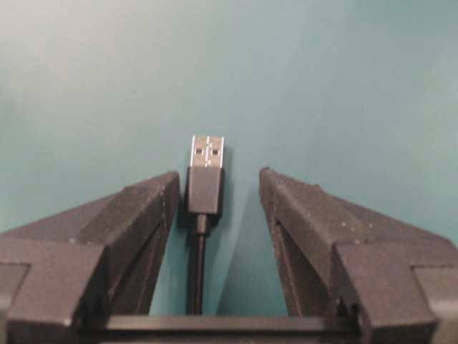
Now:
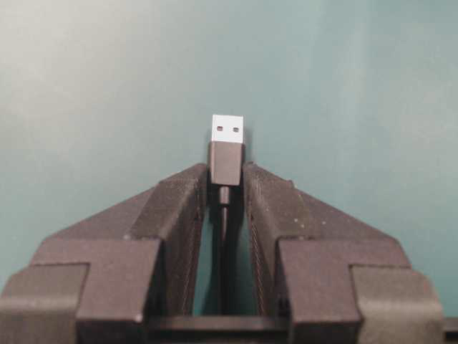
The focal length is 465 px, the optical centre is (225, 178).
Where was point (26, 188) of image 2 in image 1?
out of view
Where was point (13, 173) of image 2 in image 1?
out of view
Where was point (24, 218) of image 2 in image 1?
out of view
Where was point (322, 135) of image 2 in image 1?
hidden
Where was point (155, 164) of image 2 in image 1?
hidden
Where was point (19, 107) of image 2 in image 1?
out of view
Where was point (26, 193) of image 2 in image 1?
out of view
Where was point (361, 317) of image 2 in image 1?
on the gripper
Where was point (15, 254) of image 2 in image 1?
out of view
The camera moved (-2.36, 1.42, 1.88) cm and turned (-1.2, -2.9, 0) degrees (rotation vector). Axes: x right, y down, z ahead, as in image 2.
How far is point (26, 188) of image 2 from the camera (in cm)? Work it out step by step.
Match in image 1: out of view, so can't triangulate
Depth by eye: about 14.8 cm
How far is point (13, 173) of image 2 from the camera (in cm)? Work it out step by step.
Match in image 1: out of view, so can't triangulate
Depth by eye: about 15.0 cm
